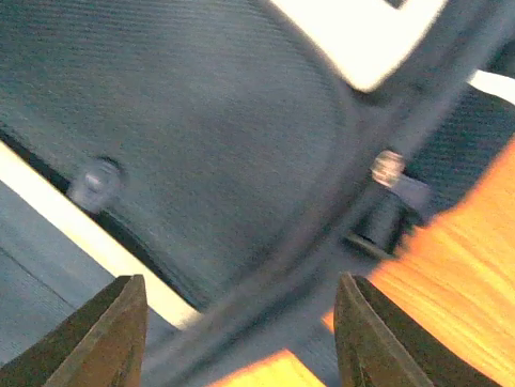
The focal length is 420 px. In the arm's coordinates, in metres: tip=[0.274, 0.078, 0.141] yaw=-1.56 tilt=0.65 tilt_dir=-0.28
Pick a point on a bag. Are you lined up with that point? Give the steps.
Bag: pixel (229, 138)
Spot straight below the gripper: (205, 268)
Gap right in the image ~ 0.007 m
Gap up in the image ~ 0.047 m
Image right, in the arm's axes = (cos(yaw), sin(yaw)) = (cos(-1.56), sin(-1.56)) = (0.011, -1.000)
Image up, in the arm's axes = (-sin(yaw), cos(yaw)) = (1.000, 0.011)
Move = gap right * image right + gap up * image up = 0.007 * (0.011, -1.000) + 0.047 * (1.000, 0.011) = (0.047, -0.006) m
New position = tip + move = (0.274, 0.078) + (0.047, -0.006) = (0.321, 0.072) m
Distance to move = sqrt(0.047**2 + (-0.006)**2) = 0.047 m
Lined up (within 0.02 m)? 0.047 >= 0.02, so no
